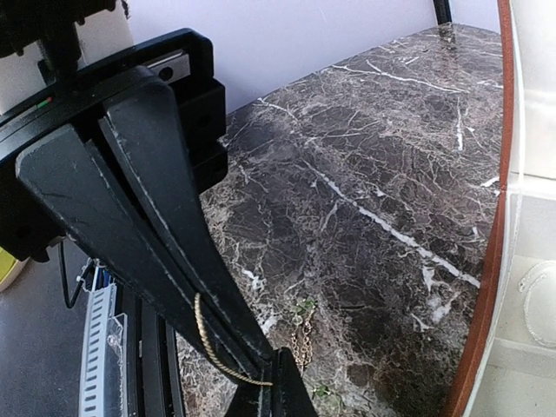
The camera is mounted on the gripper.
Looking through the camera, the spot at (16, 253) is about 7.9 cm away.
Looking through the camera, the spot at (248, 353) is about 6.6 cm away.
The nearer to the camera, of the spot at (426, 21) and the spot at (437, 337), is the spot at (437, 337).
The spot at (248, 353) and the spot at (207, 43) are 10.1 cm apart.
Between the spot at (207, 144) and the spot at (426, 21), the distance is 75.6 cm.
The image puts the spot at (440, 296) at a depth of 17.3 cm.
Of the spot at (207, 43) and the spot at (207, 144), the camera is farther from the spot at (207, 144).
